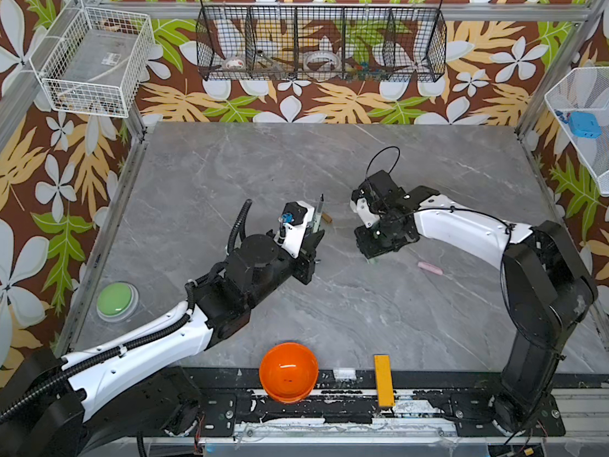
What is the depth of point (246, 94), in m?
1.174
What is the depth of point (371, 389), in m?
0.798
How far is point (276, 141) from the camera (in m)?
1.222
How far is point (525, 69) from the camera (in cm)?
109.8
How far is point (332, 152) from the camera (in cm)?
117.5
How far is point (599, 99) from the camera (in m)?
0.942
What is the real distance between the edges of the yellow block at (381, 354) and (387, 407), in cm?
9.2
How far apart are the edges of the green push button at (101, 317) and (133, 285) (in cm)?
8.6
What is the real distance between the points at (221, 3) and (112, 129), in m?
0.486
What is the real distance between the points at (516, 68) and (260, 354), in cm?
97.5
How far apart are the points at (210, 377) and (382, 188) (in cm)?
51.7
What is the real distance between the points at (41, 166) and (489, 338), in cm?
99.7
